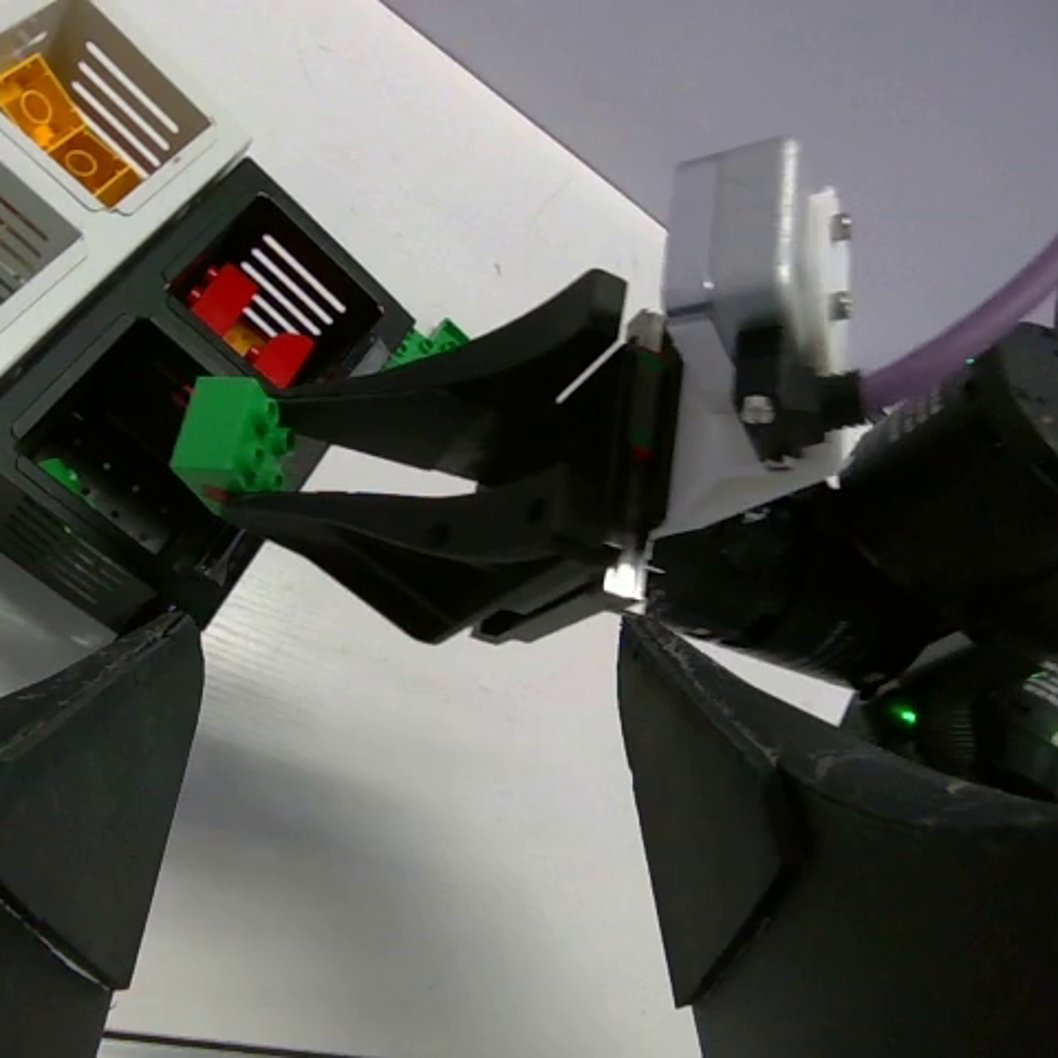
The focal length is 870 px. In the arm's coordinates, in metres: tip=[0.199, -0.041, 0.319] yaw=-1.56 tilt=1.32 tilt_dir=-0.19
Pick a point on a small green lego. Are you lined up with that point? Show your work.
Small green lego: pixel (230, 446)
Spot straight below the gripper: (4, 771)
Gap right in the image ≈ 0.003 m
Gap up in the image ≈ 0.075 m
Image right, in the arm's axes = (cos(yaw), sin(yaw)) = (cos(-1.56), sin(-1.56)) = (0.011, -1.000)
Image up, in the arm's axes = (-sin(yaw), cos(yaw)) = (1.000, 0.011)
Move = gap right × image right + gap up × image up = 0.003 × (0.011, -1.000) + 0.075 × (1.000, 0.011) = (0.075, -0.002) m
Goal = tip + move = (0.199, -0.041) + (0.075, -0.002) = (0.274, -0.043) m
Length of the move = √(0.075² + (-0.002)²) = 0.075 m
Lined up (within 0.02 m)? 0.075 ≥ 0.02, so no
